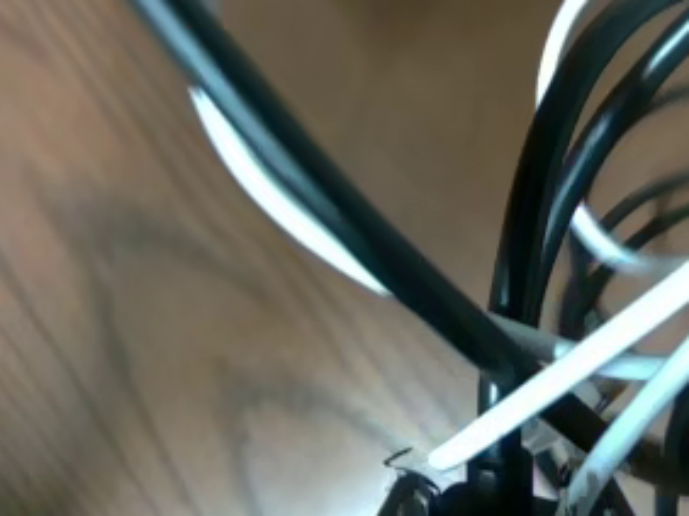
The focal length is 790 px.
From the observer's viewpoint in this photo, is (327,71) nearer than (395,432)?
No

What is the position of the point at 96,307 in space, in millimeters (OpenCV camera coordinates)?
(-94, 20, 329)

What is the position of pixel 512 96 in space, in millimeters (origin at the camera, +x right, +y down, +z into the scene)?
(59, -57, 272)

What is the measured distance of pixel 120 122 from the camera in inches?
13.14

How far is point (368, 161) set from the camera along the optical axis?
0.291 metres

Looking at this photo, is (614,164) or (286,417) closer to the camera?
(614,164)

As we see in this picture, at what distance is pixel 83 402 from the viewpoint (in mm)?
327

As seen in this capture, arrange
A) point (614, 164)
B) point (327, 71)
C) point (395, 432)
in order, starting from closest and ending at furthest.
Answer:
point (614, 164) → point (395, 432) → point (327, 71)

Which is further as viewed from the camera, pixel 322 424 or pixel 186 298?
pixel 186 298

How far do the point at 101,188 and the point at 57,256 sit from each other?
33 millimetres

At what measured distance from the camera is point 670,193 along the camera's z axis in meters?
0.247

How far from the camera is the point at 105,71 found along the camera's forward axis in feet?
1.113

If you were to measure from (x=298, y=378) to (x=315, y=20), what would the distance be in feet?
0.438

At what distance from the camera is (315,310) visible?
29.3cm

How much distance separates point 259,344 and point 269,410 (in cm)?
2.4

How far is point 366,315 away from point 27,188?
0.156 metres

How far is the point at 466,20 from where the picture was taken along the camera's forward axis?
0.282 meters

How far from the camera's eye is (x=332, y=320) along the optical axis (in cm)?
29.0

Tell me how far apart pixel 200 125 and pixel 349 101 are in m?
0.061

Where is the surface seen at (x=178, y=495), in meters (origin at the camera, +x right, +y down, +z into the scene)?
(-0.059, 0.088, 0.307)

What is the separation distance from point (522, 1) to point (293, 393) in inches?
6.40

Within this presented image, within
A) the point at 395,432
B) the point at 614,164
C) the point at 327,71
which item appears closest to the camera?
the point at 614,164

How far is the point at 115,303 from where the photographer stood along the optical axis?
0.326 m
